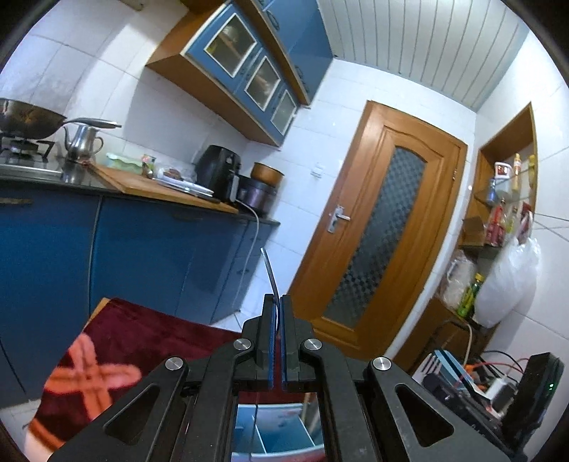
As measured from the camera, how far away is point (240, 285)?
1.517m

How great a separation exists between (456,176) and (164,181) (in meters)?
1.788

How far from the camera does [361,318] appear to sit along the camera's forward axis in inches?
54.30

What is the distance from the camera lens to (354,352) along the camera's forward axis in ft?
4.530

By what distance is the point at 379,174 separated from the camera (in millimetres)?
1284

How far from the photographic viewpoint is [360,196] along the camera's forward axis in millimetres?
1323

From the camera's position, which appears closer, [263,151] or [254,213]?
[254,213]

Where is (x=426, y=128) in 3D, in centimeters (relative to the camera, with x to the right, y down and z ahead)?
(107.0, -83.5, 117.1)

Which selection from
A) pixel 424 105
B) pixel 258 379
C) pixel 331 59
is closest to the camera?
pixel 258 379

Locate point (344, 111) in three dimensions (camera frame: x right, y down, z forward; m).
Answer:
(0.488, -1.006, 1.405)

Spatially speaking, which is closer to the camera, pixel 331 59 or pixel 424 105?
pixel 424 105

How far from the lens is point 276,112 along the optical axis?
127.1cm

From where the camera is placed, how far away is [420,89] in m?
1.182

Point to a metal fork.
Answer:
(269, 274)

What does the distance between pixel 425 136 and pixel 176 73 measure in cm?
159.1

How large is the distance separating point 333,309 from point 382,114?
142.3cm

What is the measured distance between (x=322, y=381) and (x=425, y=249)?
4.989ft

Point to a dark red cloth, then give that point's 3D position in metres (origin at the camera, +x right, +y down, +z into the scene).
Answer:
(142,331), at (-0.254, 0.163, 0.326)

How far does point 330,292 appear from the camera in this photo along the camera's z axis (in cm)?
141.0
